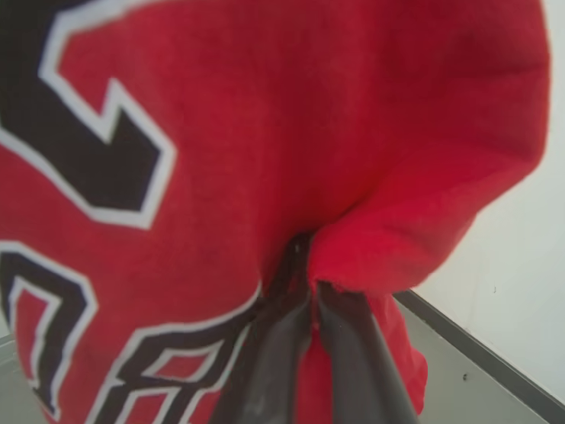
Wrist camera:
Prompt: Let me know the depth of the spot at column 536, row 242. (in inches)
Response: That's 17.2 in.

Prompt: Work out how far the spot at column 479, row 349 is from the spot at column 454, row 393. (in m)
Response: I'd say 0.088 m.

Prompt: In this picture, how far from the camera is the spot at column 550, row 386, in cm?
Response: It's about 48.0 cm away.

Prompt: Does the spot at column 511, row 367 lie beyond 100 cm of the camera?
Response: no

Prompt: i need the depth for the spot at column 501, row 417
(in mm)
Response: About 517 mm from the camera.

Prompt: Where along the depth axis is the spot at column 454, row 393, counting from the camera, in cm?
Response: Looks like 56.7 cm.

